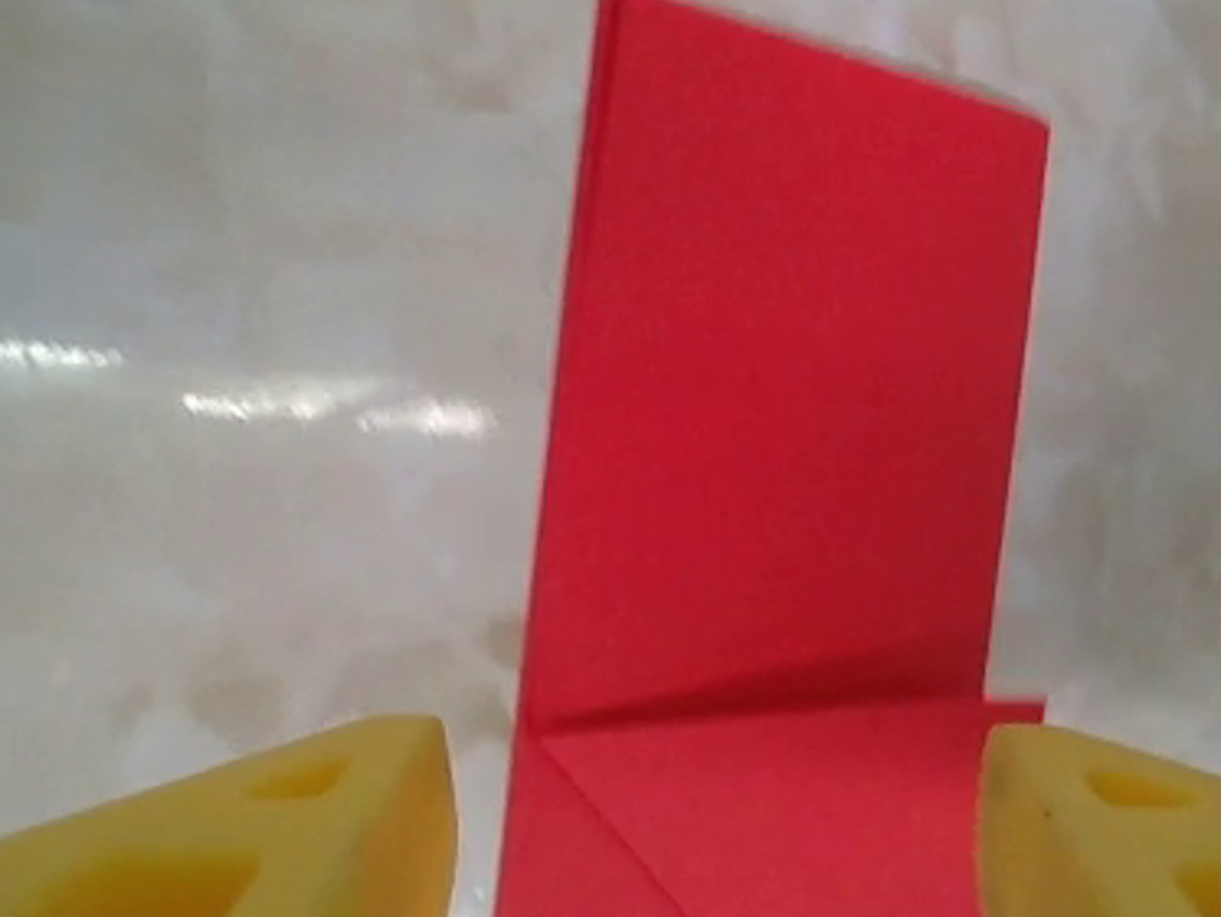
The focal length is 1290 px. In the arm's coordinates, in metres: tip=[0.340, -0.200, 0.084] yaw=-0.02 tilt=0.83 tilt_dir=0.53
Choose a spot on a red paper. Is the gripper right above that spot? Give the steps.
Red paper: at (741, 882)
Going straight down, the gripper lands at: (293, 585)
Offset right in the image: about 0.069 m
Offset up in the image: about -0.058 m
Image right, in the arm's axes = (cos(yaw), sin(yaw)) = (cos(-0.02), sin(-0.02)) = (1.000, -0.020)
Image up, in the arm's axes = (-sin(yaw), cos(yaw)) = (0.020, 1.000)
Move = offset right * image right + offset up * image up = 0.069 * (1.000, -0.020) + (-0.058) * (0.020, 1.000) = (0.068, -0.059) m
Goal = tip + move = (0.340, -0.200) + (0.068, -0.059) = (0.408, -0.259) m
Length of the move = sqrt(0.068^2 + (-0.059)^2) = 0.090 m
Lined up (within 0.02 m)? 0.090 >= 0.02, so no
